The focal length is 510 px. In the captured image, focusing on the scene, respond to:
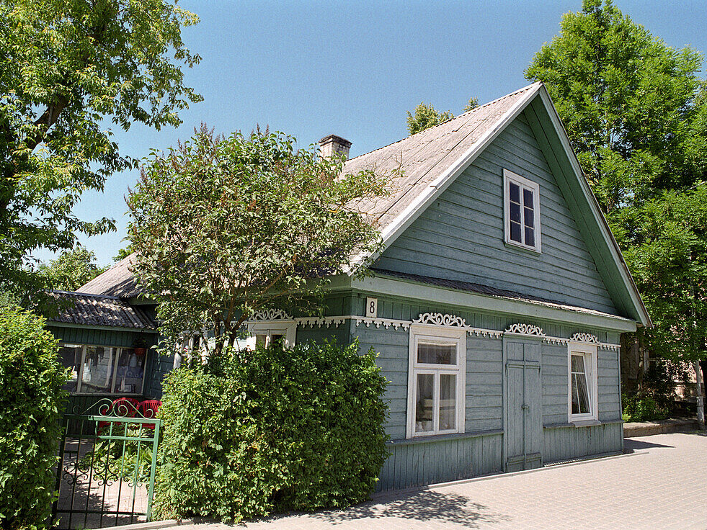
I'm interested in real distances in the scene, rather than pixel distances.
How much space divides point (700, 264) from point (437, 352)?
14477 millimetres

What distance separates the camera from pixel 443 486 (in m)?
7.98

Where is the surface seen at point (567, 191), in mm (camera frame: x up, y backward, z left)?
(1742, -12149, -5096)

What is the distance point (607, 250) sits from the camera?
41.2 feet

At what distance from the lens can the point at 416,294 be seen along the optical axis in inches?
309

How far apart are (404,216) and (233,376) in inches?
137

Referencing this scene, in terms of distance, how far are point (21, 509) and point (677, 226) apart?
20213 mm

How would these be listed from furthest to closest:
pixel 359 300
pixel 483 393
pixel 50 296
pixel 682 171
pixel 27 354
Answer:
pixel 682 171
pixel 50 296
pixel 483 393
pixel 359 300
pixel 27 354

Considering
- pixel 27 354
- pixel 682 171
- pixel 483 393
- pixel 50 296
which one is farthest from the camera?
pixel 682 171

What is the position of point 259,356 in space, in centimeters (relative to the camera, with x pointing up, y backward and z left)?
(-112, -612, 114)

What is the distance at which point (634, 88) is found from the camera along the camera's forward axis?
69.9 ft

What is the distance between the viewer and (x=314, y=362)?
21.2ft

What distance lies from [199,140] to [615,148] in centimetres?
2103

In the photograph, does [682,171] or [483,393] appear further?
[682,171]

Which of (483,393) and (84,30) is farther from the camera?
(84,30)

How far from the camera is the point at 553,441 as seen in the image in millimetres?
10700

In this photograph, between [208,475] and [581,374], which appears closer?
[208,475]

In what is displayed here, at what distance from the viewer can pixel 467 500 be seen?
728cm

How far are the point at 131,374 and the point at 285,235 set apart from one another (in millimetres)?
8985

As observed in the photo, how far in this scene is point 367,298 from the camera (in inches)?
293

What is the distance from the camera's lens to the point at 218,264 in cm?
598

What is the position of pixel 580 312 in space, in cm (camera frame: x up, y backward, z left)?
(-103, -1114, -495)

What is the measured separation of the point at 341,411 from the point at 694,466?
9528 millimetres
